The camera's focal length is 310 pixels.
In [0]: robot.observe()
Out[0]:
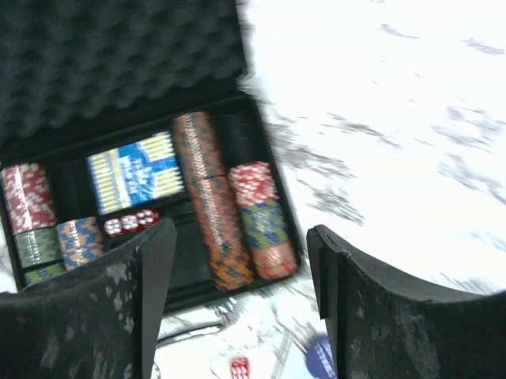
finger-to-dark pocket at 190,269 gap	21.0 centimeters.
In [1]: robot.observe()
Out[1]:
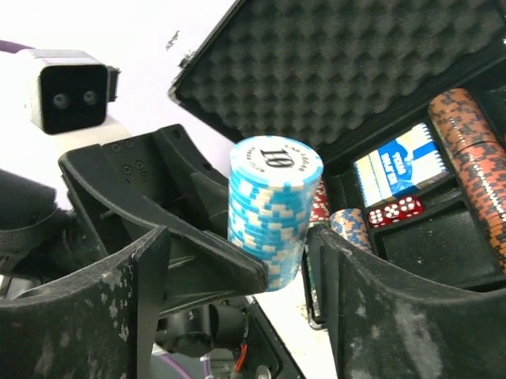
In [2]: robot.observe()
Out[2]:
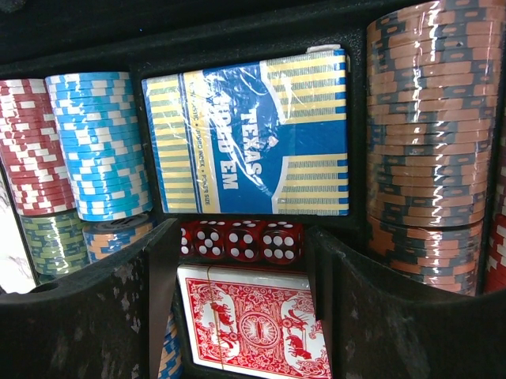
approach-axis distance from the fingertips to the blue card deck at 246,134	2.2 centimeters.
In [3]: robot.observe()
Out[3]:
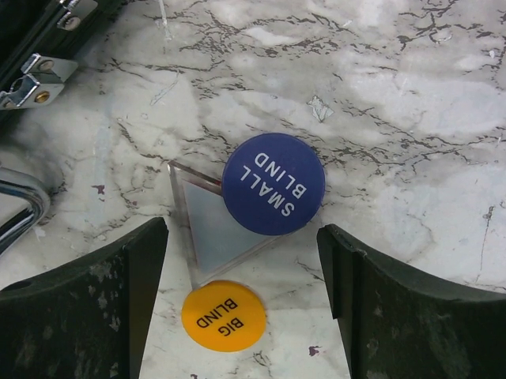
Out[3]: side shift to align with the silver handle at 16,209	Left 12.1 centimeters.
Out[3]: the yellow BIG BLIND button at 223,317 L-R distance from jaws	Left 1.3 centimeters.
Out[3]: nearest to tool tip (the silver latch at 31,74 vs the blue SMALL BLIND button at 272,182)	The blue SMALL BLIND button.
